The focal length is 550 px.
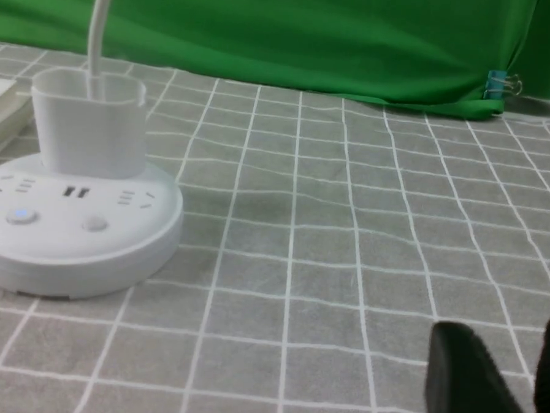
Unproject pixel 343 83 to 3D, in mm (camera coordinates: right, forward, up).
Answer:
(80, 651, 145)

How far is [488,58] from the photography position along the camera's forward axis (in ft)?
2.079

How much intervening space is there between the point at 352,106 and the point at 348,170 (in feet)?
0.503

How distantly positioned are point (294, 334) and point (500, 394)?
0.246m

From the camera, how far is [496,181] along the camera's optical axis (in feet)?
1.729

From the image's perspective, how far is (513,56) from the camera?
0.642m

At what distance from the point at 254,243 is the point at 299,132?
194 millimetres

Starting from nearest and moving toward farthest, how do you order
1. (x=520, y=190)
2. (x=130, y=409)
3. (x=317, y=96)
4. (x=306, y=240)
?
(x=130, y=409), (x=306, y=240), (x=520, y=190), (x=317, y=96)

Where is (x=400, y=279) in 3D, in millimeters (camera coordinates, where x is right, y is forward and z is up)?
(87, 384, -51)

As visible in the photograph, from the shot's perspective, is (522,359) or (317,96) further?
(317,96)

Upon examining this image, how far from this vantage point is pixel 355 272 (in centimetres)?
38.5

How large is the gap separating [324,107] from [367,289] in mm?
295

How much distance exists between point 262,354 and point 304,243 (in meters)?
0.110

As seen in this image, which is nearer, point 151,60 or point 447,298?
point 447,298

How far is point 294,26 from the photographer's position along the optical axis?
631mm

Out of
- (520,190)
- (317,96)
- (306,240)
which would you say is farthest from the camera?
(317,96)

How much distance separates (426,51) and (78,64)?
1.311 ft

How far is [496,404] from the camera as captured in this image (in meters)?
0.085

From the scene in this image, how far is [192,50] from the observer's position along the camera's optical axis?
2.131 feet

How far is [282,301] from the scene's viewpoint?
1.145 ft

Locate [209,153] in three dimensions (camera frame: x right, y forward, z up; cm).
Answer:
(-5.8, 49.3, 4.7)

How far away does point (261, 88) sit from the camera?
636 millimetres

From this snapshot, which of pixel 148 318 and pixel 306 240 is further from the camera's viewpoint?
pixel 306 240
